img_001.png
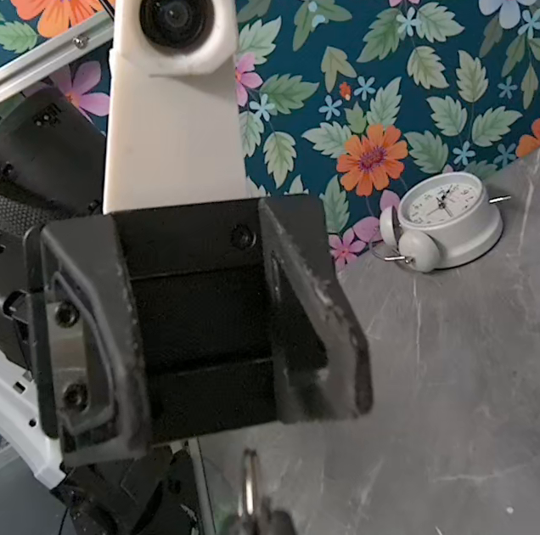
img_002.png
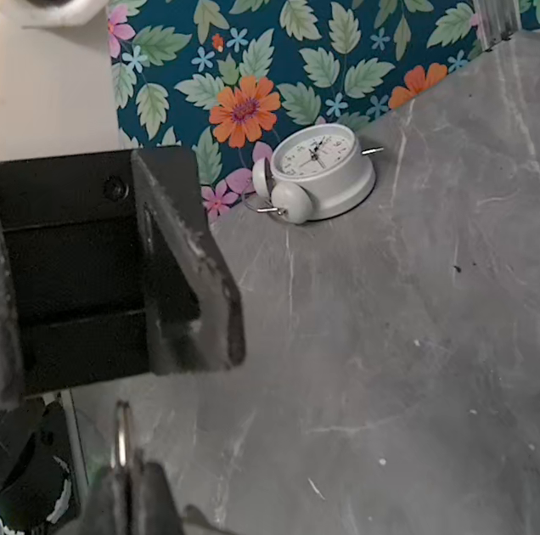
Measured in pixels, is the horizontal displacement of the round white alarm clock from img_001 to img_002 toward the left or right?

Left

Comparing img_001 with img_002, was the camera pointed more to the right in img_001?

No

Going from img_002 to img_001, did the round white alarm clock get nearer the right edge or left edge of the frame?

Right edge

